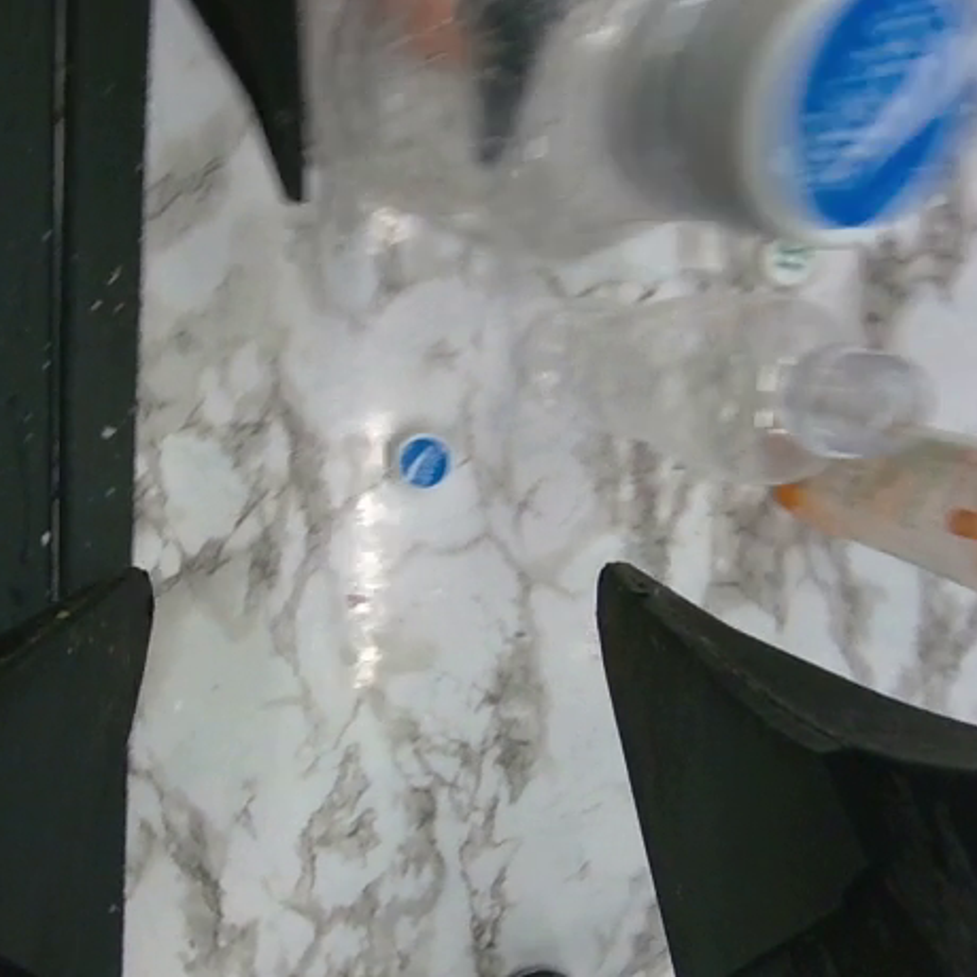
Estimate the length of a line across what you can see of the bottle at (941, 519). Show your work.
Physical size ≈ 5.6 cm
Edge pixels: (922, 568), (975, 440)
Size in the image = √((975 − 922)² + (568 − 440)²) = 139 px
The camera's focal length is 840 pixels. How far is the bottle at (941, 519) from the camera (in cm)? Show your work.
Depth = focal length × physical size ÷ size in the image = 840 × 5.6 ÷ 139 = 33.8 cm
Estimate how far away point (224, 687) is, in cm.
42.0
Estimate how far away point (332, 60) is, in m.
0.184
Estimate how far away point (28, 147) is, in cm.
35.5
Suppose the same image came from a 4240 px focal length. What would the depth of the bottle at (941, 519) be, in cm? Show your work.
Depth = focal length × physical size ÷ size in the image = 4240 × 5.6 ÷ 139 = 170.8 cm
